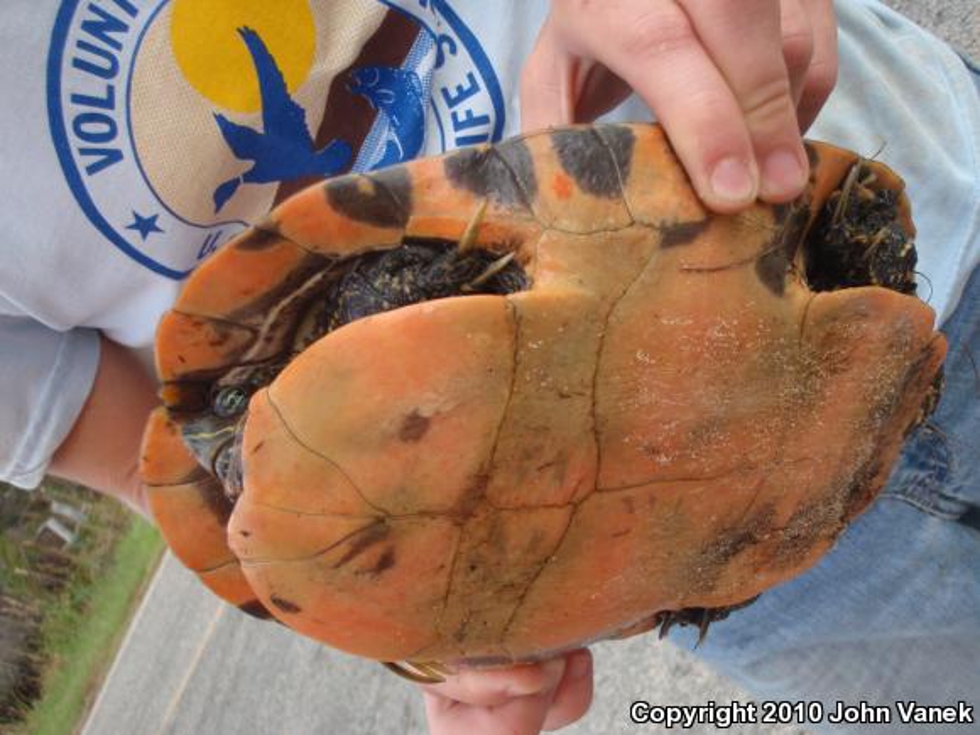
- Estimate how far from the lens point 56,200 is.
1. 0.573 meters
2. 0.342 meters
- 1
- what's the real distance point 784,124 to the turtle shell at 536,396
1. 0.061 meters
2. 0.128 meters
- 2
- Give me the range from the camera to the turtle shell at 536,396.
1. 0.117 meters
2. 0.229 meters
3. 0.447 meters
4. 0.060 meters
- 3
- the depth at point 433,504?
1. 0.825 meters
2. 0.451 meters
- 2
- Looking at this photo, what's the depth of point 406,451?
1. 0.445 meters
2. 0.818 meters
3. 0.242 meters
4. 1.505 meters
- 1
